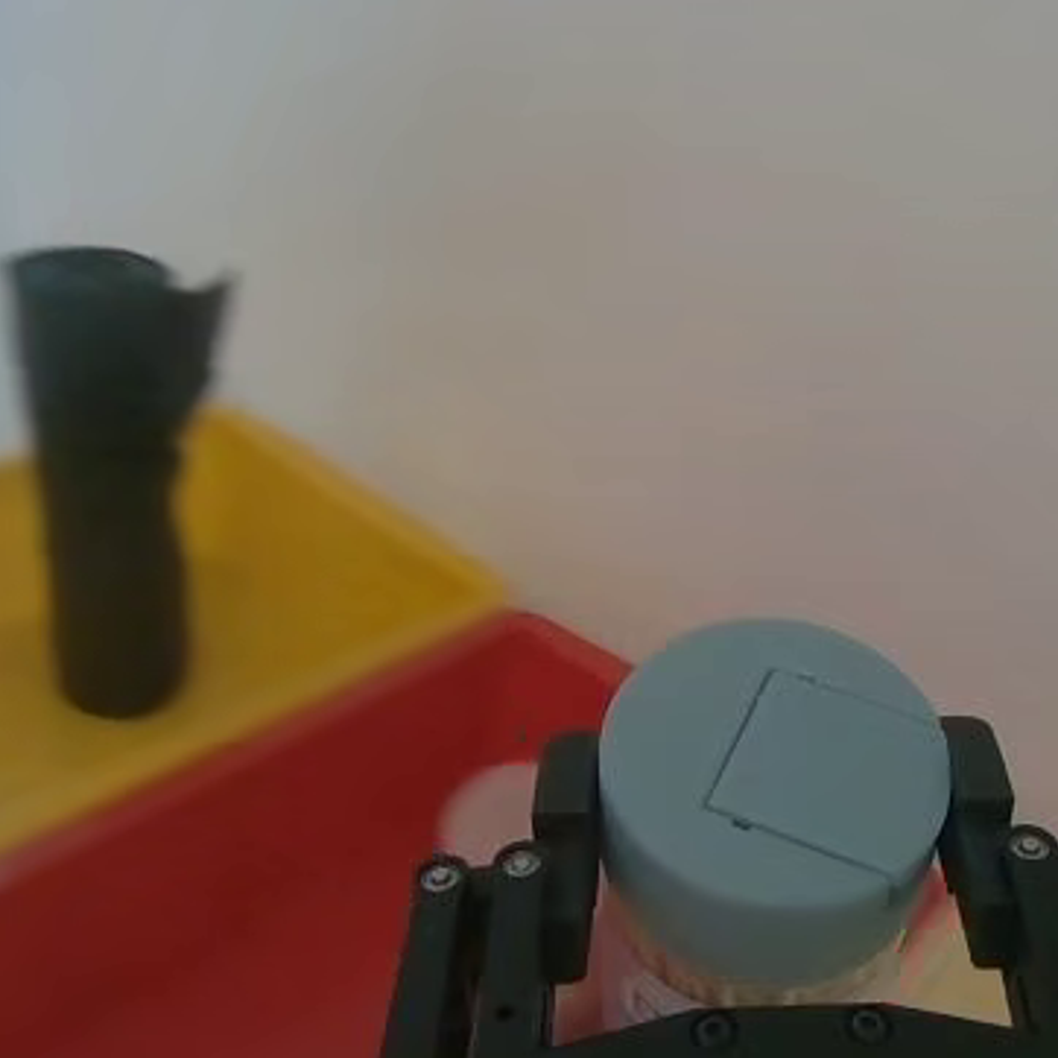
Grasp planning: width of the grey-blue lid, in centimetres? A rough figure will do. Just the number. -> 5
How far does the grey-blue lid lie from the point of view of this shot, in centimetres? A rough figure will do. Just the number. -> 16
